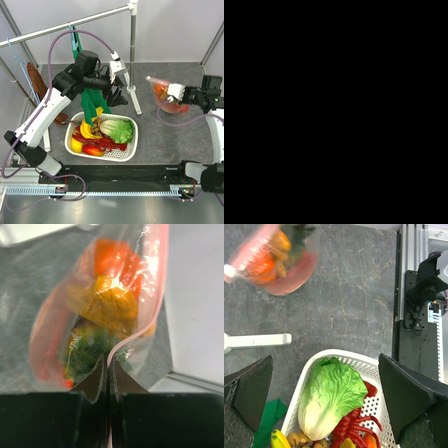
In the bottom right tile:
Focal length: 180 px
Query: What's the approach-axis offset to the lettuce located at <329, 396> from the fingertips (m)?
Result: roughly 0.063 m
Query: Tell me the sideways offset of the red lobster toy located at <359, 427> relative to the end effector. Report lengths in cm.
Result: 7.4 cm right
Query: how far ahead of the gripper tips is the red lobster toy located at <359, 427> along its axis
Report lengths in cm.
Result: roughly 2.2 cm
